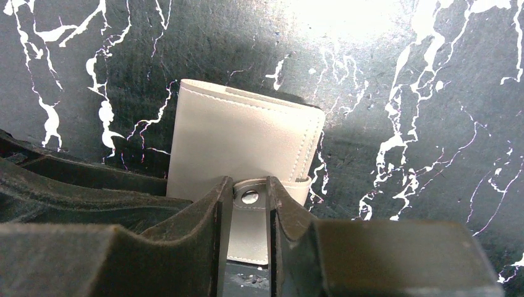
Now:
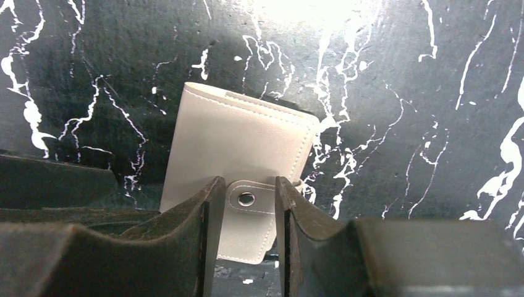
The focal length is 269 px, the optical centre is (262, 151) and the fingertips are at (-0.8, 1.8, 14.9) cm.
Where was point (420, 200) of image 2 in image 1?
[482, 228]
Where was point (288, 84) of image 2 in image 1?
[359, 100]
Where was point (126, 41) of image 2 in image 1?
[205, 47]
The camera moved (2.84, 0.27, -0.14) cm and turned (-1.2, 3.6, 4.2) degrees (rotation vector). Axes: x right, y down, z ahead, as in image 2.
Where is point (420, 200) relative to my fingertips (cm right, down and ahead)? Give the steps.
Match in image 1: (482, 228)
Lens distortion: small
Corrected for the turn = (482, 228) rotated by (1.2, -3.6, -4.2) degrees = (459, 204)
Shift in x = 459 - 420 = 39 px
Pixels from centre = 459 - 262 = 197 px
Depth = (focal length * move right - pixels from centre * move ahead) / shift = (269 * 2.84 - 197 * (-0.14)) / 39 = (763.96 - (-27.58)) / 39 = 791.54 / 39 = 20.3 cm
Right of the camera ≈ 12.1 cm
Down from the camera ≈ 3.7 cm
From the fingertips = (right, down, depth) - fingertips = (12.1, 3.7, 20.3) - (-0.8, 1.8, 14.9) = (12.9, 1.9, 5.4) cm
Between the fingers? no
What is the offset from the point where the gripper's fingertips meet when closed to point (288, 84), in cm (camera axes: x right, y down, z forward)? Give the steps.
Match in image 1: (359, 100)
Lens distortion: small
Corrected for the turn = (359, 100) rotated by (1.2, -3.6, -4.2) degrees = (337, 89)
Shift in x = 337 - 288 = 49 px
Pixels from centre = 337 - 262 = 75 px
Depth = (focal length * move right - pixels from centre * move ahead) / shift = (269 * 2.84 - 75 * (-0.14)) / 49 = (763.96 - (-10.5)) / 49 = 774.46 / 49 = 15.8 cm
Right of the camera = (x - centre x) * depth / focal length = (288 - 262) * 15.8 / 269 = 1.5 cm
Down from the camera = (y - centre y) * depth / focal length = (84 - 151) * 15.8 / 269 = -3.9 cm
From the fingertips = (right, down, depth) - fingertips = (1.5, -3.9, 15.8) - (-0.8, 1.8, 14.9) = (2.3, -5.7, 0.9) cm
Between the fingers? no
